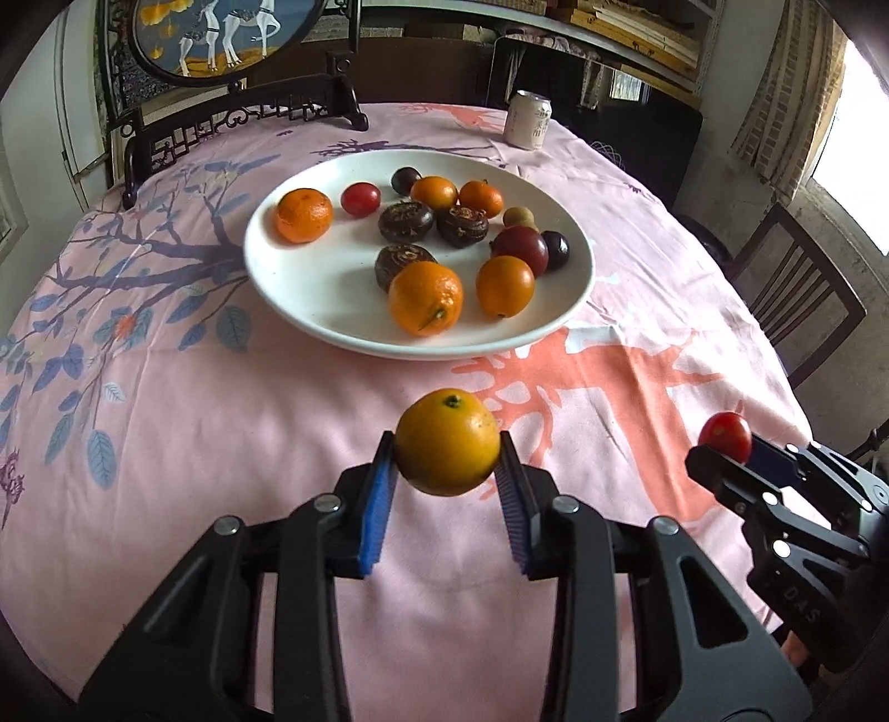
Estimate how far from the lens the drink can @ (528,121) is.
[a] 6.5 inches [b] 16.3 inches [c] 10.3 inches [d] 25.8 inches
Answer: [b] 16.3 inches
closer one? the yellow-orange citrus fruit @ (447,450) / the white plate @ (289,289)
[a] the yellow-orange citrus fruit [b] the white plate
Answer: [a] the yellow-orange citrus fruit
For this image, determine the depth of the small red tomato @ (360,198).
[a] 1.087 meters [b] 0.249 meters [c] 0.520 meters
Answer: [b] 0.249 meters
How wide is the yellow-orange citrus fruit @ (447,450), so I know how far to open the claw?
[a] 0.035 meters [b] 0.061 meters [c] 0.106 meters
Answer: [a] 0.035 meters
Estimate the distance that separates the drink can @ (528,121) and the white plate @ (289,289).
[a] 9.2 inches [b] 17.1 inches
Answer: [b] 17.1 inches
